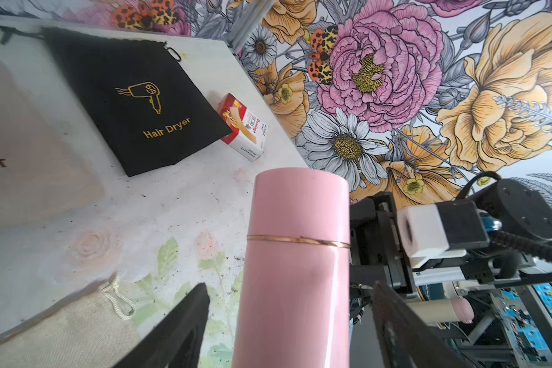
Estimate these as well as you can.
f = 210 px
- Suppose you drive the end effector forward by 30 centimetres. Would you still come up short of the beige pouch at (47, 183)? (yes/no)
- No.
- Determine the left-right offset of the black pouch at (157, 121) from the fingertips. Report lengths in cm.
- 26.0 centimetres to the left.
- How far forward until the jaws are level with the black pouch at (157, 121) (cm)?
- 34.2 centimetres.
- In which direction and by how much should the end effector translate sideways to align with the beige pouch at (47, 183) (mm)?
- 267 millimetres to the left.
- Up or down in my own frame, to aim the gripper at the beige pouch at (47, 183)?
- Down.
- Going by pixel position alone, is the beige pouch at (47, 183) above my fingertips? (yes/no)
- Yes.
